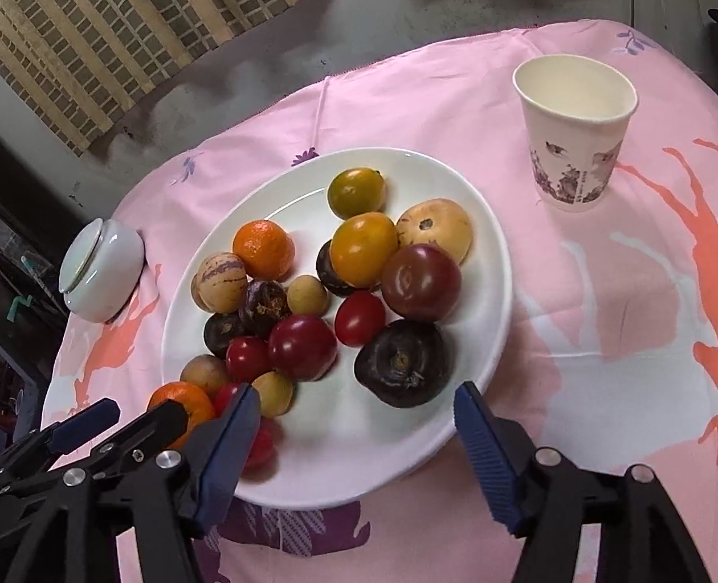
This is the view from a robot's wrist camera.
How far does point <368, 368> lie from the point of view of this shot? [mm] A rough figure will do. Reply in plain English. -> Somewhere near 174 mm.
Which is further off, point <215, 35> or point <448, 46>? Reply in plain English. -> I'd go with point <215, 35>.
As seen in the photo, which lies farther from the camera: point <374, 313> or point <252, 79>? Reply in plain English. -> Point <252, 79>.
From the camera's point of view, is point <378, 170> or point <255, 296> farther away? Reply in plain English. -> Probably point <378, 170>.
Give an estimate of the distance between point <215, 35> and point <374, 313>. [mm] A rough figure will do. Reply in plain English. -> roughly 674 mm
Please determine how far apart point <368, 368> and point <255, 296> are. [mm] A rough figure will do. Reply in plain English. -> Roughly 86 mm in a straight line.
